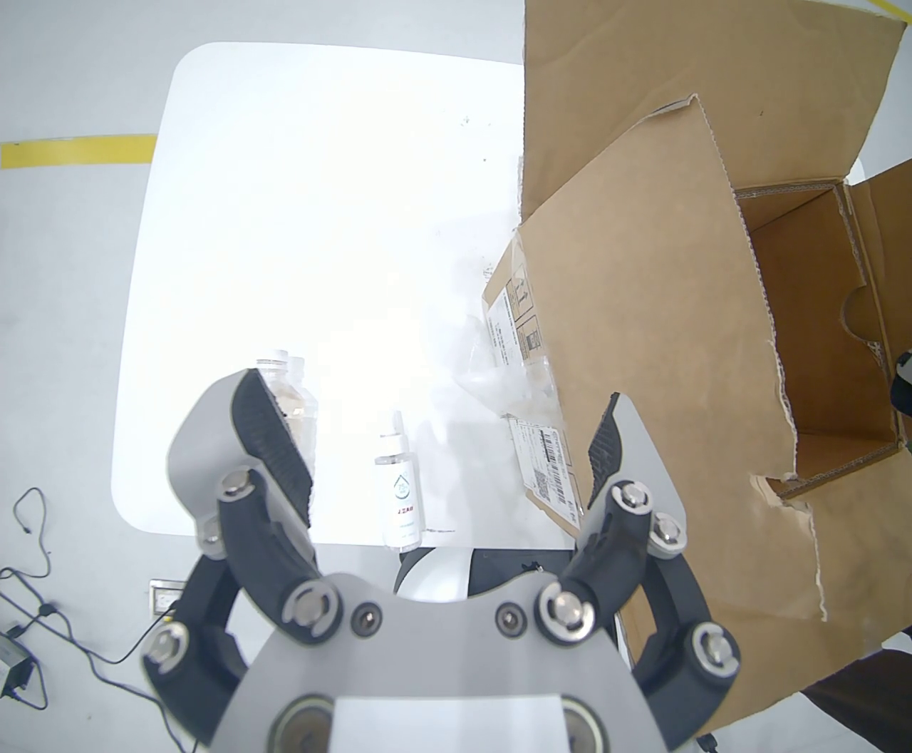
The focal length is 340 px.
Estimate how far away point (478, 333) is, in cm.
39.0
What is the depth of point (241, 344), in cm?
37.2
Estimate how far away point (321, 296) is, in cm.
38.1
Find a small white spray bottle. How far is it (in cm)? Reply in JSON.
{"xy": [397, 474], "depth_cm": 33.6}
